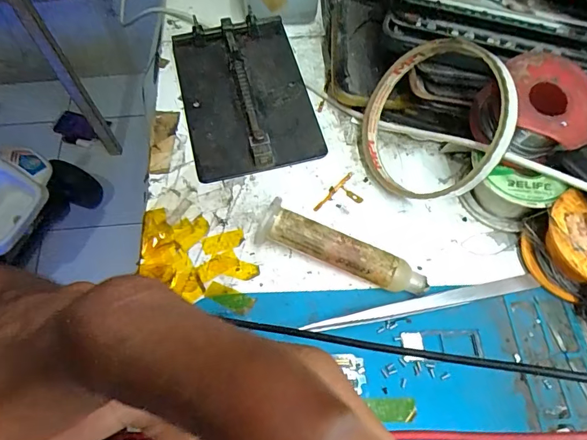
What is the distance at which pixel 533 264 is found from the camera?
227 mm

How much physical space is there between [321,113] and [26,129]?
1638 millimetres

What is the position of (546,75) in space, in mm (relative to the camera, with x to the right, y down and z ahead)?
(124, -71, 213)

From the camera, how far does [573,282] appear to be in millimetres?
218

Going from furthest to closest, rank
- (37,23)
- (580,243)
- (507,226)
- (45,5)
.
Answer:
(45,5) > (37,23) > (507,226) > (580,243)

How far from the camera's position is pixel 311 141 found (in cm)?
26.1

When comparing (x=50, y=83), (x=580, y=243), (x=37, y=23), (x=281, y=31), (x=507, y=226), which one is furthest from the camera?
(x=50, y=83)

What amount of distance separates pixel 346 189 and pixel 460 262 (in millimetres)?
73

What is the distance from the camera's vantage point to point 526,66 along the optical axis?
0.699ft

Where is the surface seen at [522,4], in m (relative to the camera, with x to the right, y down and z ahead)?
(0.124, -0.116, 0.232)

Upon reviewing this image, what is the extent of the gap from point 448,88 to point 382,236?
89 millimetres

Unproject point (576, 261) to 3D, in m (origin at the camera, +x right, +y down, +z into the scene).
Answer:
(0.129, 0.019, 0.199)

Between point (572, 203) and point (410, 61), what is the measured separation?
4.29 inches

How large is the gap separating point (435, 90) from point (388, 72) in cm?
2.7

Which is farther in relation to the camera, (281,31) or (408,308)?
(281,31)

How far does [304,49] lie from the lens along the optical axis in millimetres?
306

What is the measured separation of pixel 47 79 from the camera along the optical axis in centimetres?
157.8

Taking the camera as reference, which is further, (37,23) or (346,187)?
(37,23)

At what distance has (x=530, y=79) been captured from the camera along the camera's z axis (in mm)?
211

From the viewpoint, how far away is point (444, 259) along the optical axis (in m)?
0.233

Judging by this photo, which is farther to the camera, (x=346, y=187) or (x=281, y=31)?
(x=281, y=31)

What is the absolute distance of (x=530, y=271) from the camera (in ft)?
0.742

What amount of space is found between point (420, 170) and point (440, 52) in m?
0.067
